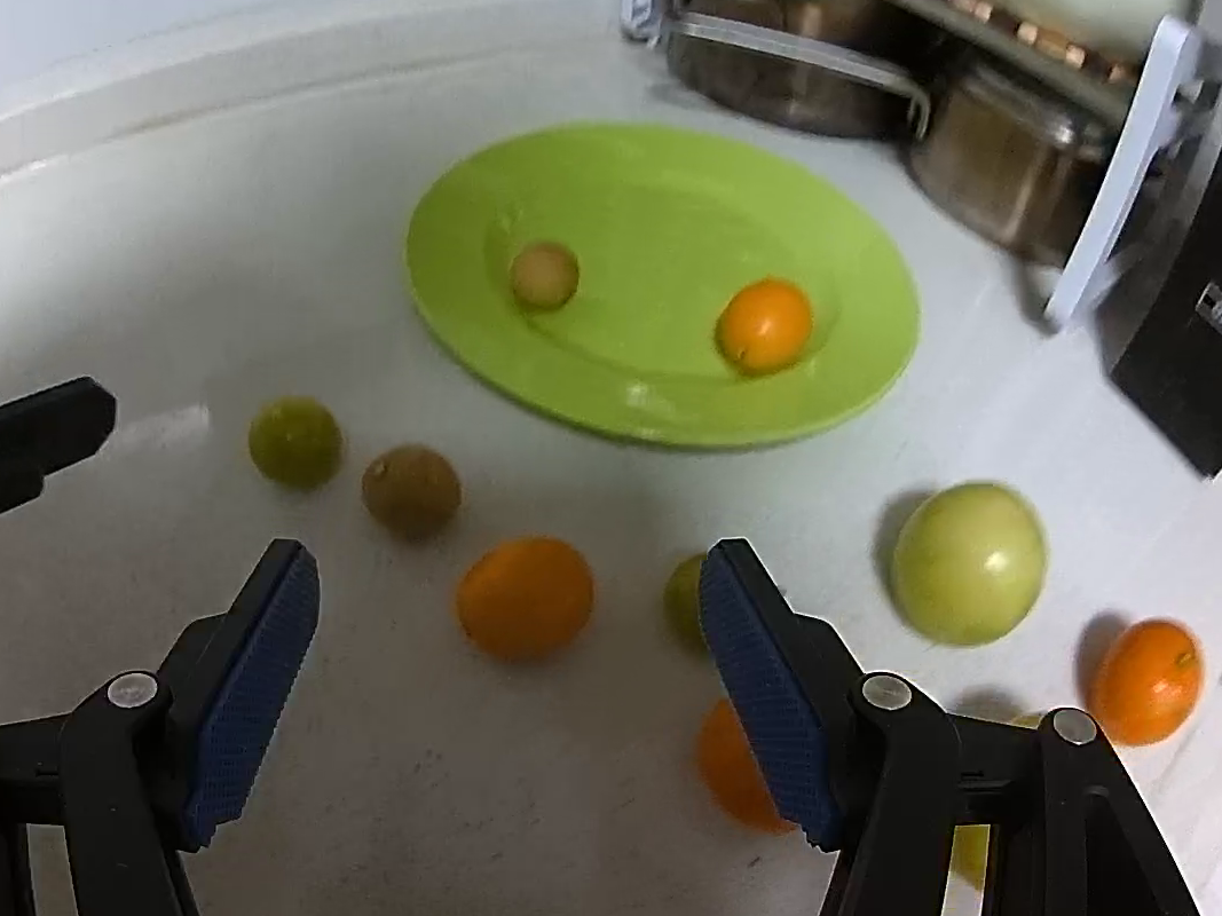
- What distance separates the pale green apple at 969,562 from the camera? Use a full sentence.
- The range from the camera to the pale green apple at 969,562 is 0.158 m.
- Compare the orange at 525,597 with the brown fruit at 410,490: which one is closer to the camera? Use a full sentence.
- Of the orange at 525,597 and the brown fruit at 410,490, the lower depth value goes to the orange.
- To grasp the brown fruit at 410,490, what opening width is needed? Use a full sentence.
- The physical width of the brown fruit at 410,490 comes out to 0.029 m.
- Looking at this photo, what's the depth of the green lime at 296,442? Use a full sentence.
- In this image, the depth of the green lime at 296,442 is roughly 0.211 m.
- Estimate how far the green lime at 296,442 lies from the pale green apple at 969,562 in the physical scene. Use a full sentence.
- The distance of the pale green apple at 969,562 from the green lime at 296,442 is about 0.201 m.
